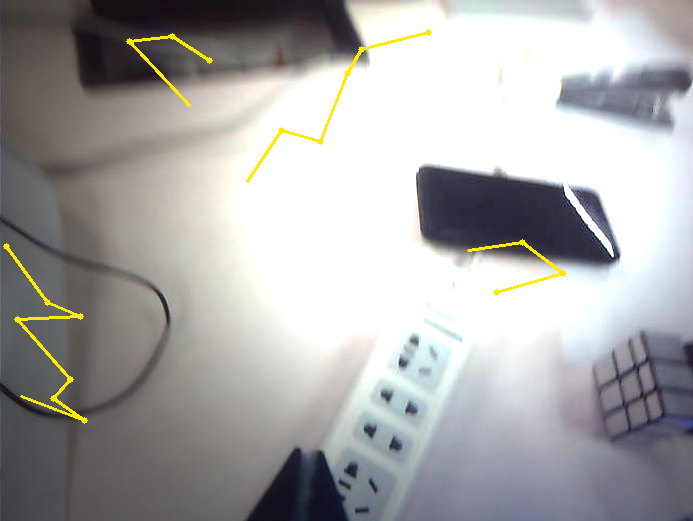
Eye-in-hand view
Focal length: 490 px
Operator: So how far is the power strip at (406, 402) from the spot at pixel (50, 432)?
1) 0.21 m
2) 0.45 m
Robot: 1
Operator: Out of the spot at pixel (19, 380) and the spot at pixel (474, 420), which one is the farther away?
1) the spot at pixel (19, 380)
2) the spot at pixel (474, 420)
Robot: 2
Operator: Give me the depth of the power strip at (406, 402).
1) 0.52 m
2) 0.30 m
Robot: 2
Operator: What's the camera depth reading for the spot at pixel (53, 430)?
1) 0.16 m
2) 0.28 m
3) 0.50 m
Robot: 2
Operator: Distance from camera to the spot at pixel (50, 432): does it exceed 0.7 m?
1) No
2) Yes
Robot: 1
